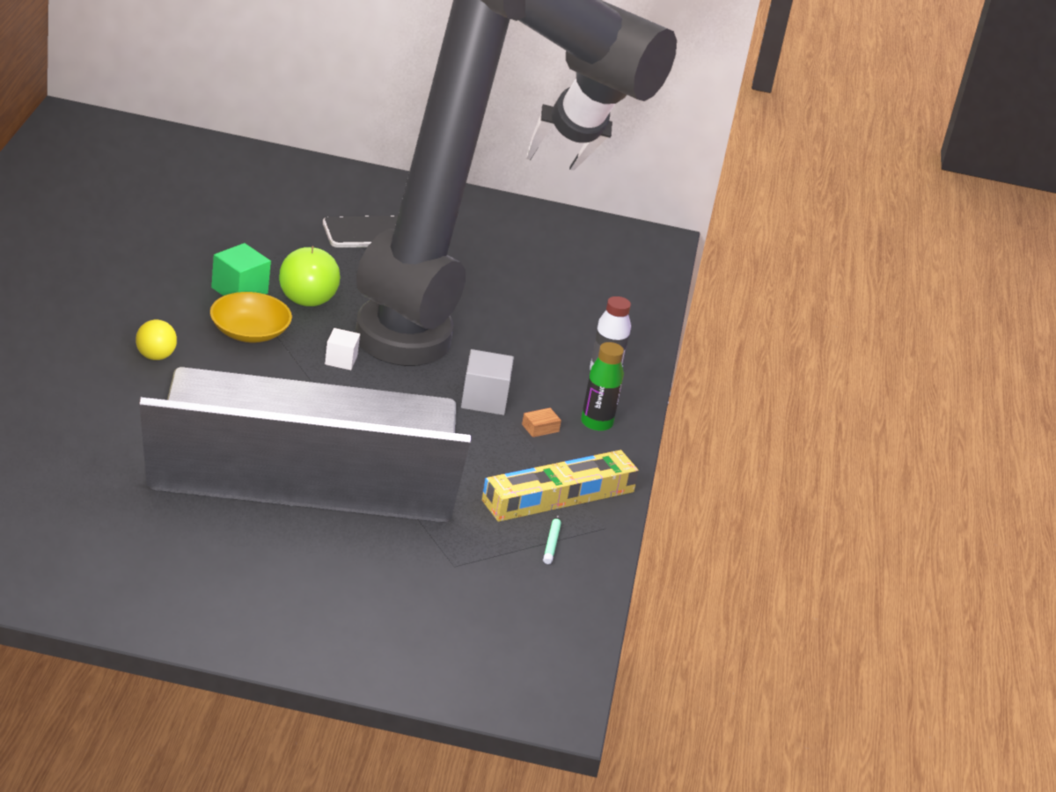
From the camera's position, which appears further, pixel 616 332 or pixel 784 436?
pixel 784 436

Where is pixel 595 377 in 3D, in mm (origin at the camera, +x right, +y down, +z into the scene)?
(84, -23, 2571)

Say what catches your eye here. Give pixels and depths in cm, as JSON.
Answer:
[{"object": "block", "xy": [342, 348], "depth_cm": 262.3}, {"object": "pen", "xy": [552, 540], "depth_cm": 239.4}]

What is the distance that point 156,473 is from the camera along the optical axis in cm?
234.1

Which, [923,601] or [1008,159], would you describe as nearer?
[923,601]

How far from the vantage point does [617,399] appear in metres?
2.595

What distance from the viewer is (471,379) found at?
257.8 centimetres

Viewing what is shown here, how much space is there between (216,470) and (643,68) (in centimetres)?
73.1

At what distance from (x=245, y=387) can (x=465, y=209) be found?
1.970 ft

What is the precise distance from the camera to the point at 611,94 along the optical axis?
2.610 metres

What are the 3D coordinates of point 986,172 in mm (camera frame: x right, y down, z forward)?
(1181, -577, 5283)

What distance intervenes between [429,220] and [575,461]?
14.37 inches

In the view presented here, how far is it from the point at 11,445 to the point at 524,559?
24.31 inches

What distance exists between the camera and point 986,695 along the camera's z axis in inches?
142.96

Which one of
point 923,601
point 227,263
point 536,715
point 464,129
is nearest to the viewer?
point 536,715

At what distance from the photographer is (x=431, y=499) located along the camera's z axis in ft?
7.724

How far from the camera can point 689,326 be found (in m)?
4.496

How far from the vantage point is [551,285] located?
288.2 centimetres
